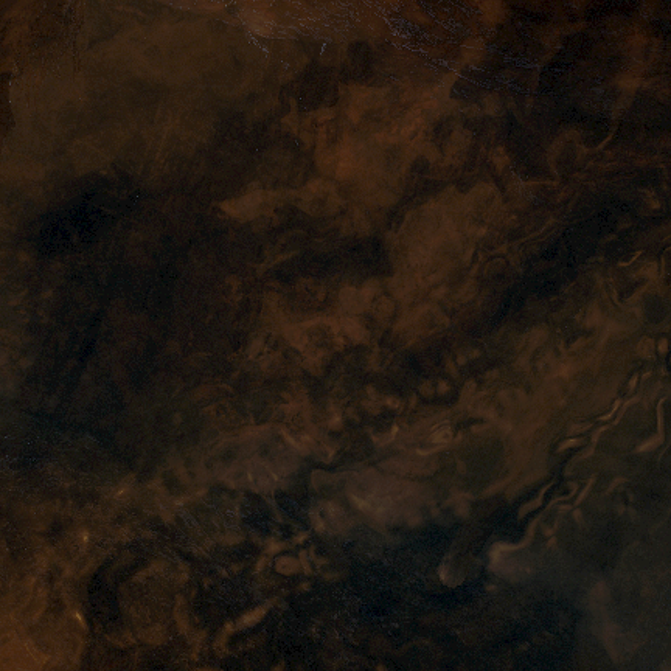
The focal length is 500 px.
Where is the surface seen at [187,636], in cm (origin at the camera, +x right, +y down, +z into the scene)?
(-105, 210, 341)

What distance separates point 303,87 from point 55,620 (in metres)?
4.61

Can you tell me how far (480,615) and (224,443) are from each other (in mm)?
3279

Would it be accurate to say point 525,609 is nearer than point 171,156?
No

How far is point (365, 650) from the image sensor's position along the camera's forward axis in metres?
4.41

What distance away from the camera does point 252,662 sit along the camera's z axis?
349cm

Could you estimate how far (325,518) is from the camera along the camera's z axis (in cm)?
607

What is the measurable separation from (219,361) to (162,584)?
2306 millimetres

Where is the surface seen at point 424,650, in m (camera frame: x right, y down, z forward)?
(0.76, 2.83, 4.68)

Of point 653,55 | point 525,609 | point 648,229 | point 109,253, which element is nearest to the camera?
point 653,55

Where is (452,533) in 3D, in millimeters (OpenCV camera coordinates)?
(1496, 2622, 6911)

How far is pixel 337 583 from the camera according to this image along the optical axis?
513 centimetres

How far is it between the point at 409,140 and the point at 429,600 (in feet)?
15.5

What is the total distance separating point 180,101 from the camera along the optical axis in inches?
192

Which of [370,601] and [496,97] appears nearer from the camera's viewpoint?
[496,97]

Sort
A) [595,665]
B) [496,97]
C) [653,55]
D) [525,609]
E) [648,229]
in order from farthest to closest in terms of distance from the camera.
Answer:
[525,609]
[595,665]
[648,229]
[496,97]
[653,55]

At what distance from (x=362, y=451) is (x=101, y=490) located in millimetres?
3169

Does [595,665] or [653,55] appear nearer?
[653,55]

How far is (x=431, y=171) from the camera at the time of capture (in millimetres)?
5154

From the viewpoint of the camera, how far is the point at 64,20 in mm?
3356

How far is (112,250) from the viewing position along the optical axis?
16.8 ft

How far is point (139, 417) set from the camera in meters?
5.13

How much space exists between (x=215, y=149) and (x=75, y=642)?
4.39 meters
